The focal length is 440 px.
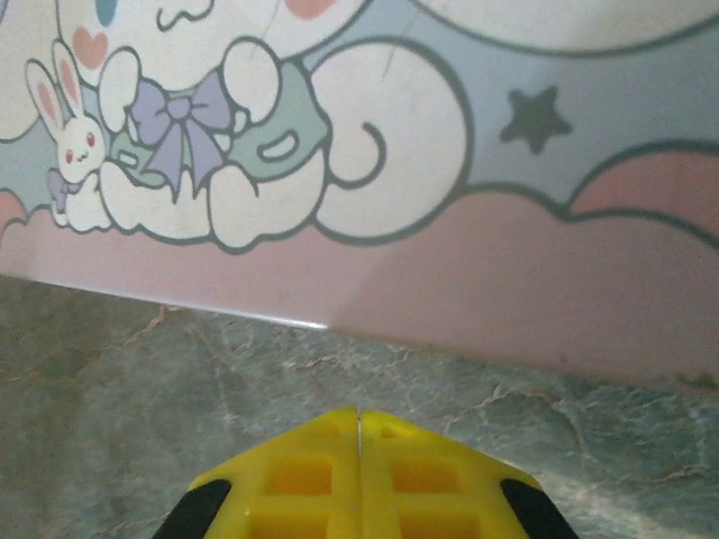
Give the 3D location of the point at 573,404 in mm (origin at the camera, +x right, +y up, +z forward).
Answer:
(51, -34, 107)

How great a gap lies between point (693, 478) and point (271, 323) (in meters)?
0.12

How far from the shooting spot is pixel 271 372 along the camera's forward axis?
0.15 meters

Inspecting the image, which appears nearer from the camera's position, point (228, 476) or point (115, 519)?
point (228, 476)

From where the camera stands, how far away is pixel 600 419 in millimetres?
104

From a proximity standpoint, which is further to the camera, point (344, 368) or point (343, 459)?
point (344, 368)

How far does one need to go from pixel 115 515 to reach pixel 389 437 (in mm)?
201

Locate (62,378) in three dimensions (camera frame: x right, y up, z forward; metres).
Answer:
(-0.156, -0.058, 0.224)

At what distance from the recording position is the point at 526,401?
0.368ft

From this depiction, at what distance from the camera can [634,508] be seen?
102mm

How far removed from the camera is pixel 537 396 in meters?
0.11

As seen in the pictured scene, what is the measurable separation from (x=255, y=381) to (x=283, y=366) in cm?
1.5

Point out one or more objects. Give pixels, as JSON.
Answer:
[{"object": "tin", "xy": [371, 146]}]

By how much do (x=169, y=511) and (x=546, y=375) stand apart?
0.562ft

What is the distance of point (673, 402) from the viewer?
0.10 metres

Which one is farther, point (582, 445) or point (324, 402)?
point (324, 402)

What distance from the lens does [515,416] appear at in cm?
11.4

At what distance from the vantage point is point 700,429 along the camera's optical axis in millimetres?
95
